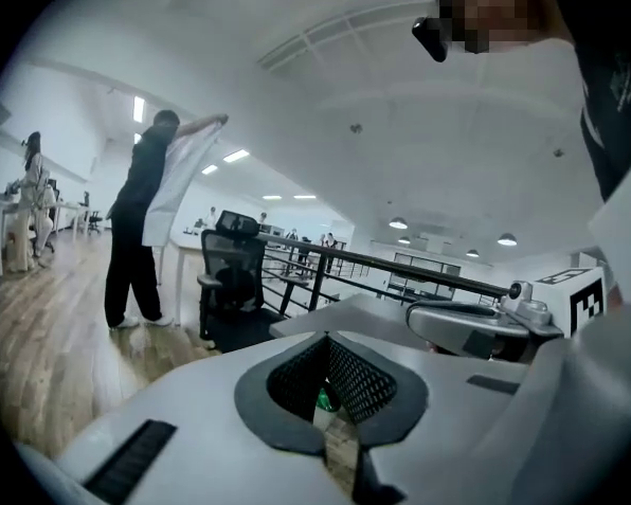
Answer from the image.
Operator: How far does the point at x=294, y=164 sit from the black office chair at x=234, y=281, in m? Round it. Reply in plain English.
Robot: The actual distance between the black office chair at x=234, y=281 and the point at x=294, y=164 is close to 2.6 metres.
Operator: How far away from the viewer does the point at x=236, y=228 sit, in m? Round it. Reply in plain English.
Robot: The camera sees the point at x=236, y=228 at a depth of 1.2 metres.
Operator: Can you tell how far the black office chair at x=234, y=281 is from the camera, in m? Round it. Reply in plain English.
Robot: From the lens, the black office chair at x=234, y=281 is about 1.1 metres away.
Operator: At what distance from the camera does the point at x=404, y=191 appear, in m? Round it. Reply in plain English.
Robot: Relative to the camera, the point at x=404, y=191 sits at a depth of 4.2 metres.
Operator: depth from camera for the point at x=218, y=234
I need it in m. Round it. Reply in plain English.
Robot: The camera sees the point at x=218, y=234 at a depth of 1.1 metres.
